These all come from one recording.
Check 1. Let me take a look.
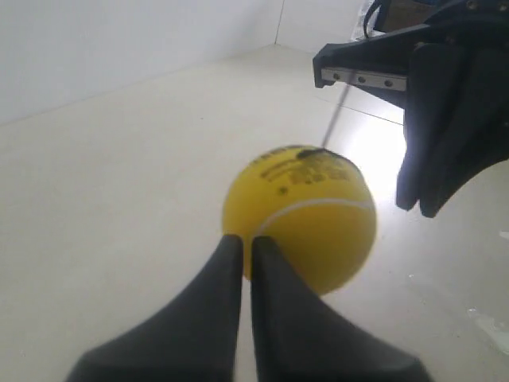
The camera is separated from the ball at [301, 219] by 0.128 meters.
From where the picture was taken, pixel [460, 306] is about 0.384 meters away.
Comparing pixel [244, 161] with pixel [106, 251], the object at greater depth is pixel [244, 161].
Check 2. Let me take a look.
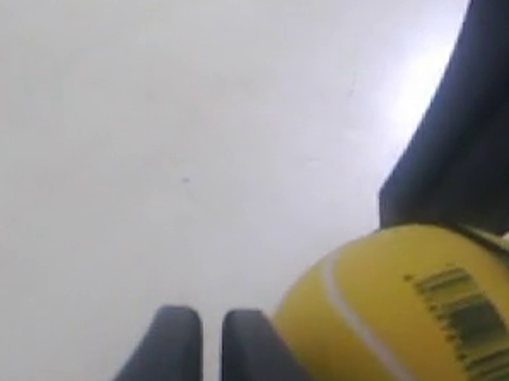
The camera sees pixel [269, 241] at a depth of 0.405 meters.
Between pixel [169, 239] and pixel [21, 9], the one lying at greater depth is pixel [21, 9].
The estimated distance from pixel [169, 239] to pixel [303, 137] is 0.134 meters.
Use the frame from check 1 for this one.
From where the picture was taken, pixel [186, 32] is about 0.784 meters away.
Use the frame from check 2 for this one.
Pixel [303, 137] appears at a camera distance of 0.490 meters.
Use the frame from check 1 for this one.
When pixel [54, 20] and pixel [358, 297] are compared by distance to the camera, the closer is pixel [358, 297].
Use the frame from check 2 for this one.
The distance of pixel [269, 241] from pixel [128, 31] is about 0.207 meters.
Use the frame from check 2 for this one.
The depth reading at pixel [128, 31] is 0.541 meters.
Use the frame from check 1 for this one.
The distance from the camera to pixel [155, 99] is 0.683 meters.
